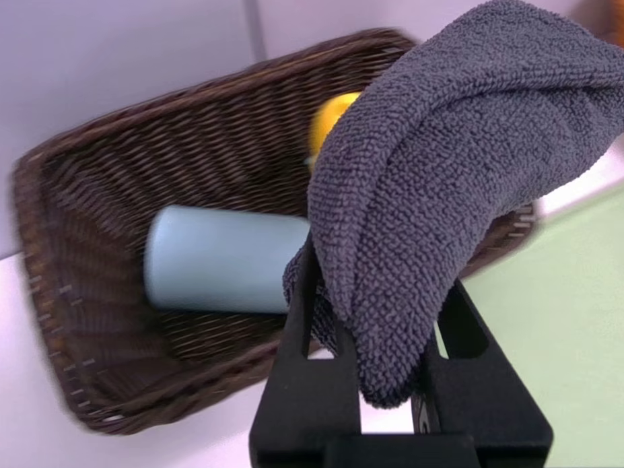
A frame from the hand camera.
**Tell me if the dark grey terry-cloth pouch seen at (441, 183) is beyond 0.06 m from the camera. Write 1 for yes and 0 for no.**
1

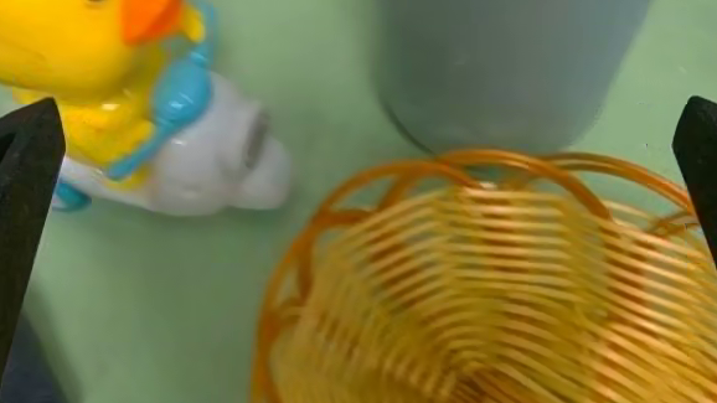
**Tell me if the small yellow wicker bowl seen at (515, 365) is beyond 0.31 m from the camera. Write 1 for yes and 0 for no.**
0

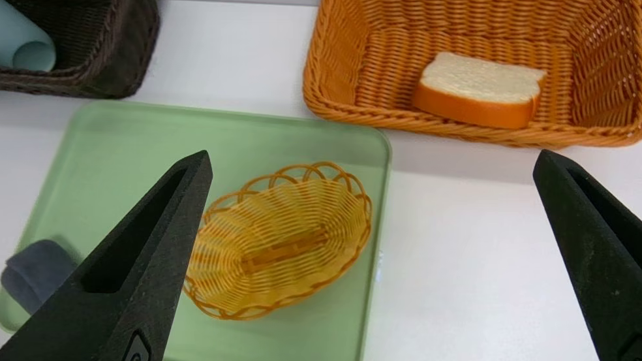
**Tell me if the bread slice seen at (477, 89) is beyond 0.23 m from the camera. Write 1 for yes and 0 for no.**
1

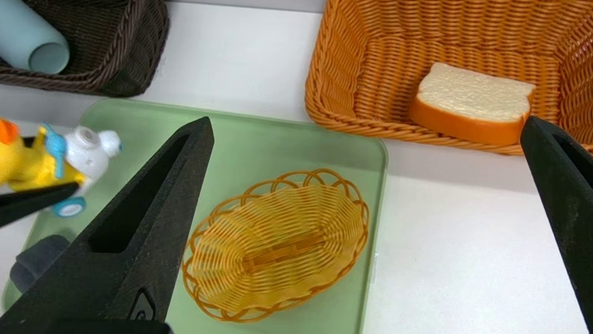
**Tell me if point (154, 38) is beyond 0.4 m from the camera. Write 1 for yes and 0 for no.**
1

